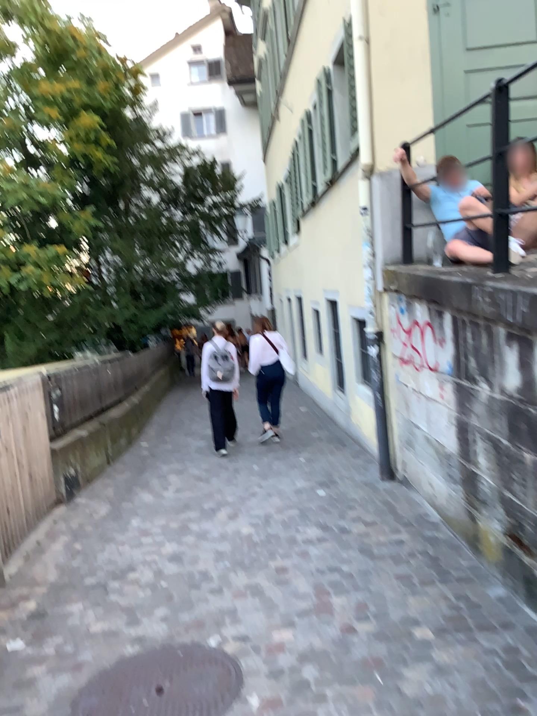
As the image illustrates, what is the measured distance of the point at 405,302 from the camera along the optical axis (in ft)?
14.8

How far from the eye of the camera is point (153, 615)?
3250mm

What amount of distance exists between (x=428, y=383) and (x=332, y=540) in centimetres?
126

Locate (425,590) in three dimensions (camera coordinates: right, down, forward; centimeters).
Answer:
(84, 128, 316)

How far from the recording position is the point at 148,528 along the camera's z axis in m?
4.72

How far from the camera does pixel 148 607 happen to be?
3.36 meters

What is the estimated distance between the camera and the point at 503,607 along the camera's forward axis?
114 inches

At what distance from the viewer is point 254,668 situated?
104 inches

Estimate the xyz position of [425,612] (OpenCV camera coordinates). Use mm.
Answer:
(779, 1295, 2936)

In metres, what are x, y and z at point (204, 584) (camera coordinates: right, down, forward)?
(-0.38, 1.40, 3.57)

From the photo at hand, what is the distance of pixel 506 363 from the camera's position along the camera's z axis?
9.34 ft

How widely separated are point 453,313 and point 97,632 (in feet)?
8.62

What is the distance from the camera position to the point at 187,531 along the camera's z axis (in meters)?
4.56

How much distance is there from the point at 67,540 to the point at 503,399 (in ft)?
11.3

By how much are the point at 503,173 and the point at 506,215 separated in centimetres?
22

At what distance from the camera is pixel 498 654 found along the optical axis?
255 cm

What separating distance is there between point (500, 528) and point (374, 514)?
58.4 inches
